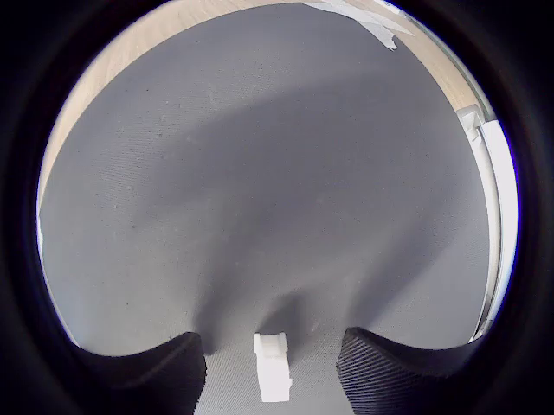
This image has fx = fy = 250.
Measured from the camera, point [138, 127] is 7.8 cm away.
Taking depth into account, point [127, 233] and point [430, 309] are 14.6 cm apart.
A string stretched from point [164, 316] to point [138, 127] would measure 8.0 cm.
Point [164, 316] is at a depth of 7.9 cm.
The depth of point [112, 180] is 7.7 cm.
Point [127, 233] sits 7.8 cm from the camera.
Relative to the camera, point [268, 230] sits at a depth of 8.3 cm.
